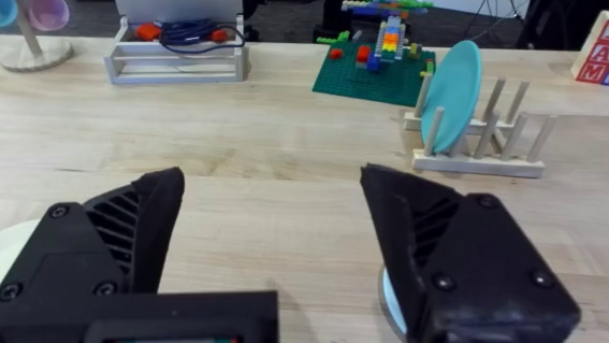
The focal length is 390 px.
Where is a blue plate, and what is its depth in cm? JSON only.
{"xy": [454, 84], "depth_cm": 39.6}
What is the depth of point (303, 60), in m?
0.60
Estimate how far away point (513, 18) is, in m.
2.49
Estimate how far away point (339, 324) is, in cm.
28.8
